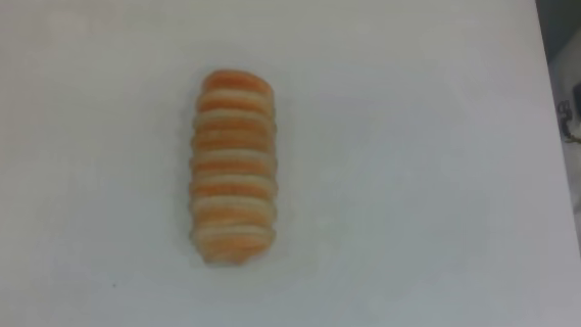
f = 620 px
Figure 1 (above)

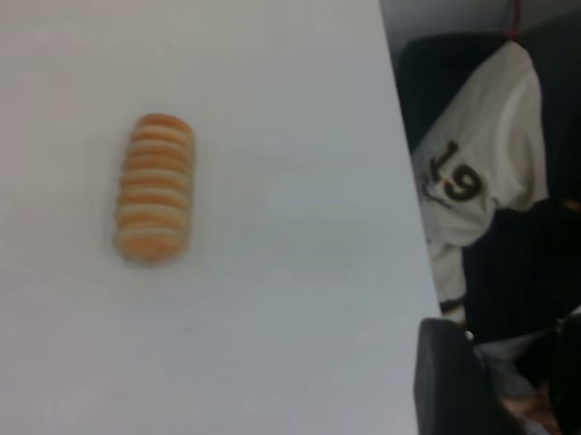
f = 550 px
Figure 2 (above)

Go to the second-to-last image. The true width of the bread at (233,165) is 6.3 centimetres.
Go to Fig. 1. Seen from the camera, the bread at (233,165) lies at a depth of 43.5 centimetres.
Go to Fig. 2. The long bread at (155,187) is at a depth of 47.0 centimetres.
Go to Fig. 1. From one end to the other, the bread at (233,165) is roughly 14.3 centimetres.
